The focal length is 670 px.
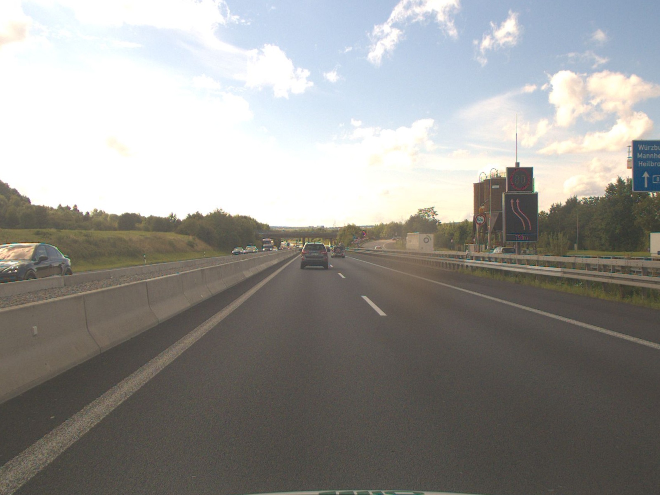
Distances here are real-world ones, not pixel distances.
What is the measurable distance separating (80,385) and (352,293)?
14.8 metres

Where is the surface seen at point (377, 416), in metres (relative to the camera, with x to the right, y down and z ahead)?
(0.43, 1.47, 6.08)

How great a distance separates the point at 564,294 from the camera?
848 inches

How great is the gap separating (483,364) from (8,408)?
5621 mm

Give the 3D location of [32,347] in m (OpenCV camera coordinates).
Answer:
(-3.29, 1.06, 7.41)

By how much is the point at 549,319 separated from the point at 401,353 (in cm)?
599

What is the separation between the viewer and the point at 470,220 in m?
46.3

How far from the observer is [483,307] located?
1690 cm

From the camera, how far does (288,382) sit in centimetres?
755

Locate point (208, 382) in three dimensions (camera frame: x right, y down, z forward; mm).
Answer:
(-1367, 1443, 7520)

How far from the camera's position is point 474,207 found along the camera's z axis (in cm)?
4639

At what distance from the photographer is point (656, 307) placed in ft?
57.5

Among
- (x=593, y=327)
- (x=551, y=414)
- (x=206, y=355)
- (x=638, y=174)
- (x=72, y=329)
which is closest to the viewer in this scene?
(x=551, y=414)

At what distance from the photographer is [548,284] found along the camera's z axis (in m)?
25.7

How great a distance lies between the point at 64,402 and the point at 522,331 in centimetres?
817

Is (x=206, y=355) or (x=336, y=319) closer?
(x=206, y=355)

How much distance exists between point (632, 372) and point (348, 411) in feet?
13.3

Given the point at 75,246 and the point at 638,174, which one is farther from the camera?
the point at 75,246

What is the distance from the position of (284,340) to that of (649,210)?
7515 centimetres

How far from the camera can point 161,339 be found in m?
10.8

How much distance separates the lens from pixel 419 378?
25.8 ft

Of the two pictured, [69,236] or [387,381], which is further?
[69,236]

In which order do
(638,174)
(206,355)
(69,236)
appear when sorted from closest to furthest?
(206,355), (638,174), (69,236)
